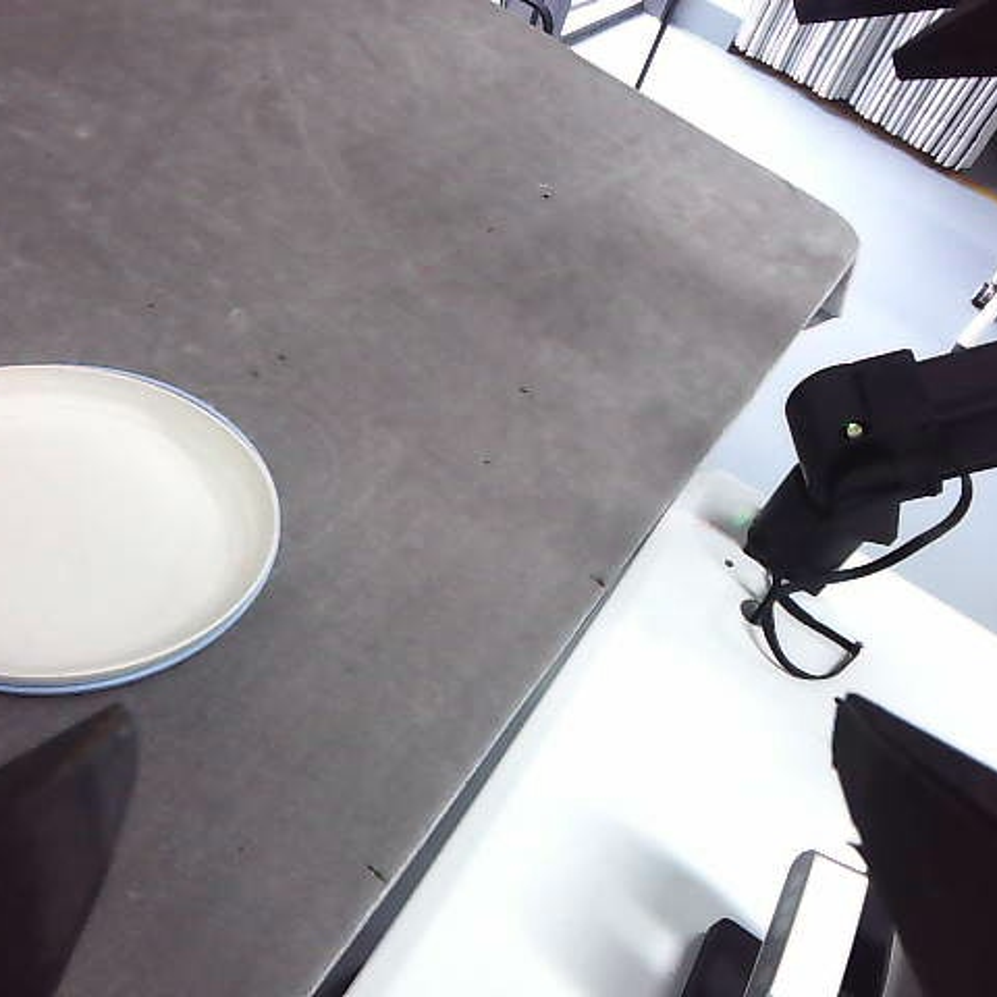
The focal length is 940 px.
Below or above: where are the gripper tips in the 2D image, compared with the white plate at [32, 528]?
below
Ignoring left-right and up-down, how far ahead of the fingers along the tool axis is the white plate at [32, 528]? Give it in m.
0.335 metres
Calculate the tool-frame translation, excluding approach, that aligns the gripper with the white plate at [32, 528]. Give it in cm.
23.0 centimetres left, then 10.9 centimetres down
